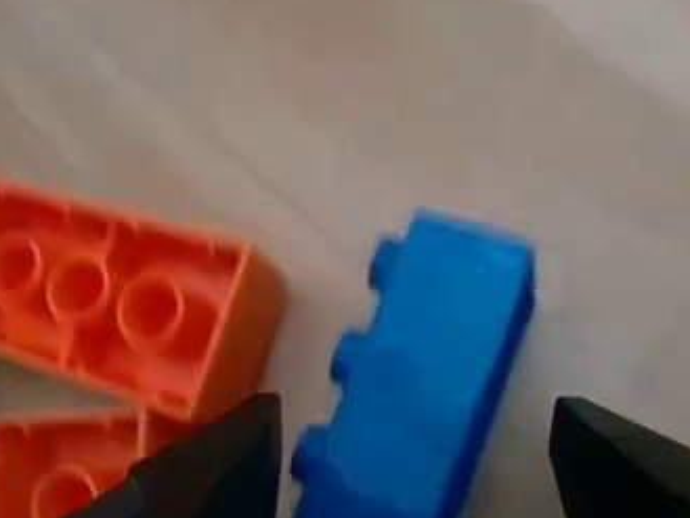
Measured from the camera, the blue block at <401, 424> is 9.8 cm away.
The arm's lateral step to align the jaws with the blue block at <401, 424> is 0.5 cm to the left.
